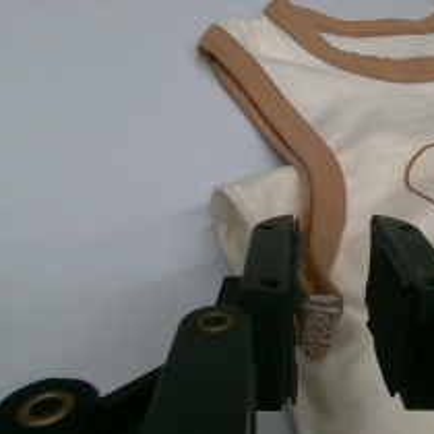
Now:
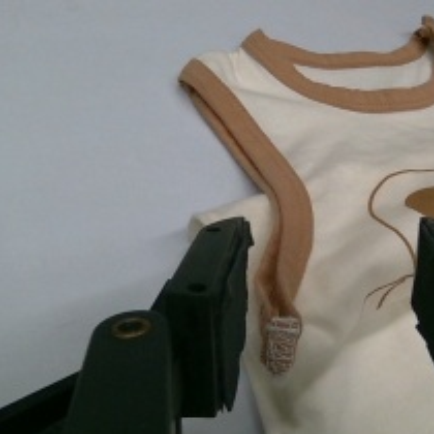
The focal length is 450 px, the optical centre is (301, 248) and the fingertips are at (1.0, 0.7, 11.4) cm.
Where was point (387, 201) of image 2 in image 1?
[425, 173]
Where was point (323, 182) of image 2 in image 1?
[355, 154]
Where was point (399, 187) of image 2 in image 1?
out of view
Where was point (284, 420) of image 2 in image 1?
[317, 410]
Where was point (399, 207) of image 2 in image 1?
out of view
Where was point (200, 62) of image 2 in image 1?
[221, 28]
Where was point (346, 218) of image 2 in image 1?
[381, 190]
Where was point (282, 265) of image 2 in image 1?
[315, 240]
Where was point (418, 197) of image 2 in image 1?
out of view
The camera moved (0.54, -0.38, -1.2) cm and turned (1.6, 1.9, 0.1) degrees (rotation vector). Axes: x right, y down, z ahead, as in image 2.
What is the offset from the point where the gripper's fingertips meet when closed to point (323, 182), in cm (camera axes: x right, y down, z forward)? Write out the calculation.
Same point in image 1: (355, 154)
Lens distortion: small
Corrected for the turn = (355, 154) rotated by (-1.6, -1.9, -0.1) degrees = (340, 167)
Disparity in x = 340 - 323 = 17 px
Pixels from centre = 340 - 301 = 39 px
Depth = (focal length * move right - pixels from centre * move ahead) / disparity = (450 * 0.54 - 39 * (-1.2)) / 17 = (243 - (-46.8)) / 17 = 289.8 / 17 = 17.0 cm
Right of the camera = (x - centre x) * depth / focal length = (323 - 301) * 17.0 / 450 = 0.8 cm
Down from the camera = (y - centre y) * depth / focal length = (182 - 248) * 17.0 / 450 = -2.5 cm
From the fingertips = (right, down, depth) - fingertips = (0.8, -2.5, 17.0) - (1.0, 0.7, 11.4) = (-0.2, -3.2, 5.6) cm
Between the fingers? no
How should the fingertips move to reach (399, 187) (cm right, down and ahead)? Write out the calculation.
Same point in image 1: out of view, so can't triangulate
Depth: about 17.5 cm
Right of the camera = (x - centre x) * depth / focal length = (399 - 301) * 17.5 / 450 = 3.8 cm
Down from the camera = (y - centre y) * depth / focal length = (187 - 248) * 17.5 / 450 = -2.4 cm
From the fingertips = (right, down, depth) - fingertips = (3.8, -2.4, 17.5) - (1.0, 0.7, 11.4) = (2.8, -3.1, 6.1) cm
Between the fingers? no
